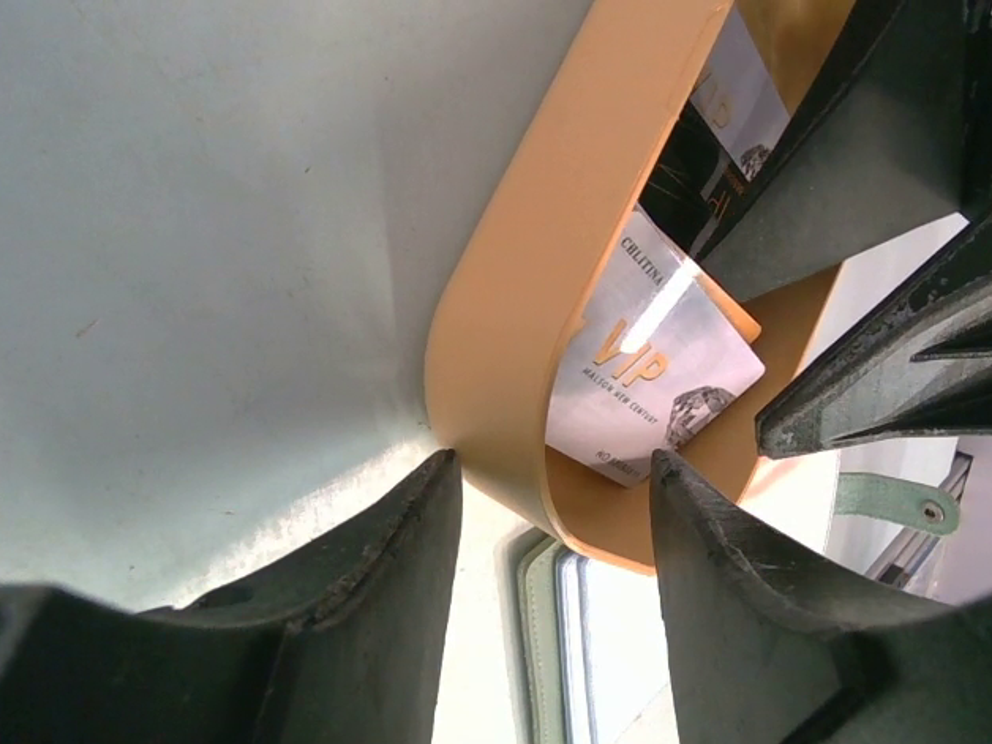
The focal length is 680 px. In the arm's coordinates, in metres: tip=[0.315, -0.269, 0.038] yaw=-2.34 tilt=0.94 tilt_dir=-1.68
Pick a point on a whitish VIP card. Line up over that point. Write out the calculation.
Whitish VIP card: at (662, 364)
Where the gripper would land: (467, 424)
Gap right in the picture ≈ 0.039 m
Gap up in the picture ≈ 0.013 m
Picture right, in the arm's axes = (cos(yaw), sin(yaw)) = (cos(-2.34), sin(-2.34)) = (-0.696, -0.718)
Picture up, in the arm's axes = (-sin(yaw), cos(yaw)) = (0.718, -0.696)
Move = gap right × picture right + gap up × picture up = 0.039 × (-0.696, -0.718) + 0.013 × (0.718, -0.696) = (-0.018, -0.037) m
Goal = tip + move = (0.315, -0.269) + (-0.018, -0.037) = (0.297, -0.306) m
Distance to move = √((-0.018)² + (-0.037)²) = 0.041 m
Lined up before the move (within 0.02 m)? 0.041 ≥ 0.02, so no
